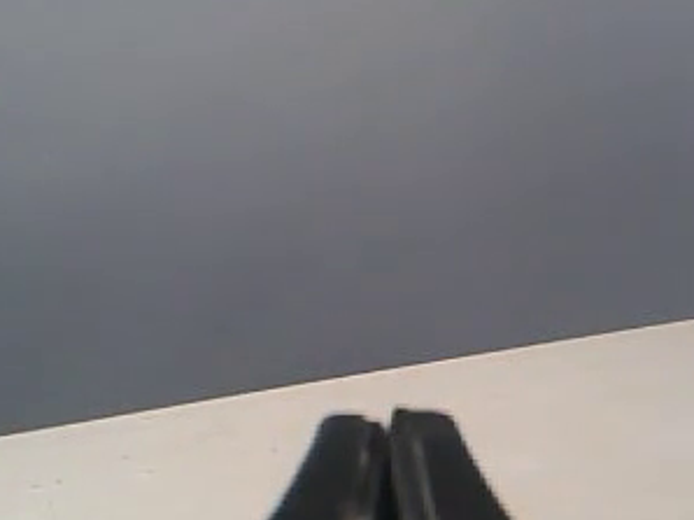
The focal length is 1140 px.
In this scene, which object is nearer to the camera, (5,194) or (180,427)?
(180,427)

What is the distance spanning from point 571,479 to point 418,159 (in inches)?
16.02

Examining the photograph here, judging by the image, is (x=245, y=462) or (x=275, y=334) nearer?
(x=245, y=462)

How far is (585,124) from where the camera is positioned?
37.00 inches

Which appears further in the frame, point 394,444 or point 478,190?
point 478,190

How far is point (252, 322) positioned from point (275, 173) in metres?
0.127

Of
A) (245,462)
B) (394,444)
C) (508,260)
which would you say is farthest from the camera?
(508,260)

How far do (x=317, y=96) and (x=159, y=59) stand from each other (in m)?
0.124

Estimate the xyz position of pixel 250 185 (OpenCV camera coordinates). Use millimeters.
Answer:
(-76, -59, 905)

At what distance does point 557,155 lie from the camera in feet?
3.099

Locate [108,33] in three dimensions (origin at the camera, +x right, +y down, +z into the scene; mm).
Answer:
(-176, -167, 849)

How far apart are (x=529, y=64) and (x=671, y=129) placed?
0.466 feet

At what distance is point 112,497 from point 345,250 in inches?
14.40

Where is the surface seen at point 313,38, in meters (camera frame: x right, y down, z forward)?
(-0.026, -0.170, 0.876)

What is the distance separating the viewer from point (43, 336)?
0.918 metres

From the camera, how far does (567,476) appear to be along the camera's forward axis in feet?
1.869

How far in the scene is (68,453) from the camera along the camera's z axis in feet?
2.217

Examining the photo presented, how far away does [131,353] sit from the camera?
935 millimetres

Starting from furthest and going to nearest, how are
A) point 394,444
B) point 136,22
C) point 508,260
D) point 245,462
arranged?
point 508,260, point 136,22, point 245,462, point 394,444

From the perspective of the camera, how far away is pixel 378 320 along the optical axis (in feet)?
3.164

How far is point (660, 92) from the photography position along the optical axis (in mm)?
943

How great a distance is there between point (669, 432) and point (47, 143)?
20.06 inches

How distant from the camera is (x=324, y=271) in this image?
3.088ft
